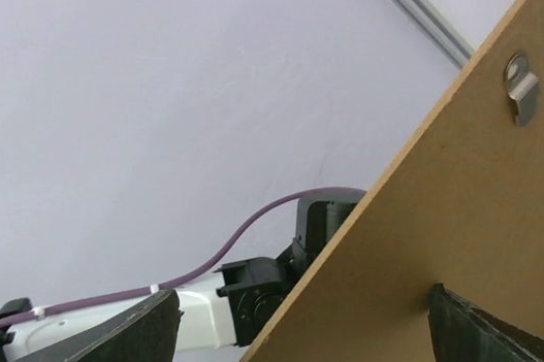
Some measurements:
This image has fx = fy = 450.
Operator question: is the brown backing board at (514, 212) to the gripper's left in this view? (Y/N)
N
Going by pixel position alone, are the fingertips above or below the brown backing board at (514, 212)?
below
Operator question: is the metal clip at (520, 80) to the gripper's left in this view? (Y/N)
N
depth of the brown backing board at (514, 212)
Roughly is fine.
6 in
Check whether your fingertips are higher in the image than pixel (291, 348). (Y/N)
Y
